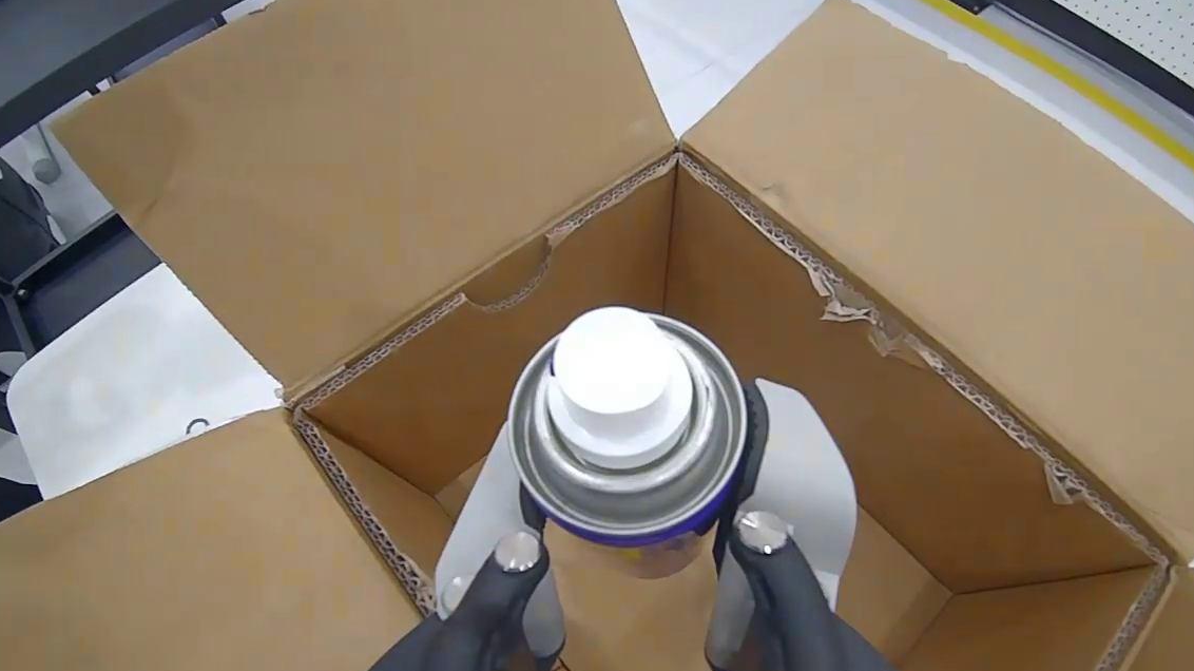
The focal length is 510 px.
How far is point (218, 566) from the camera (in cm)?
16.4
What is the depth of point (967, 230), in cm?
22.6
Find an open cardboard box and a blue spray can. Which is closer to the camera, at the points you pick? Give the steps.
Open cardboard box: at (945, 288), depth ≈ 22.3 cm
Blue spray can: at (624, 413), depth ≈ 7.7 cm
Depths: 7.7 < 22.3
Answer: blue spray can
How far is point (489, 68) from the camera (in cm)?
21.2
